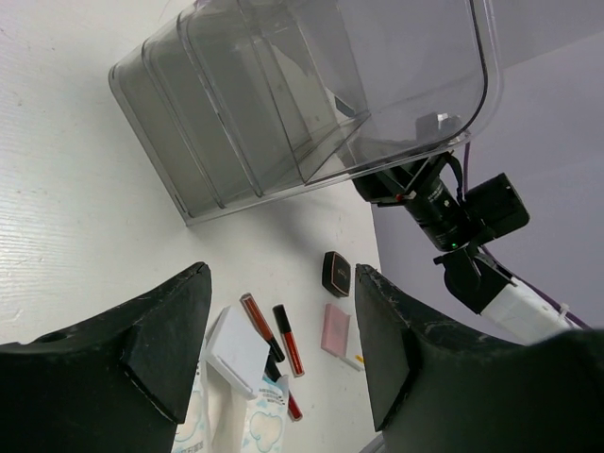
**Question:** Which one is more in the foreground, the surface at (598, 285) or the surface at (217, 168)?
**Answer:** the surface at (217, 168)

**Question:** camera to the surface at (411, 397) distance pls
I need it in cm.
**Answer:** 7.5 cm

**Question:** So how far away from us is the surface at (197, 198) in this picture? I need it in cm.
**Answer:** 38.9 cm

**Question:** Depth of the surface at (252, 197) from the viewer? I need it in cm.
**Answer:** 35.7 cm

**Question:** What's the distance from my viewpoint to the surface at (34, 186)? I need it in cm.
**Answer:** 29.3 cm

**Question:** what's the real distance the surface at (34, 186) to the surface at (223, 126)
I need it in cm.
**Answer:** 16.0 cm

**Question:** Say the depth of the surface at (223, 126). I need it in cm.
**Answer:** 33.3 cm

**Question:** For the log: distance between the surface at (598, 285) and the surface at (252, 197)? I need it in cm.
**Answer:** 67.8 cm

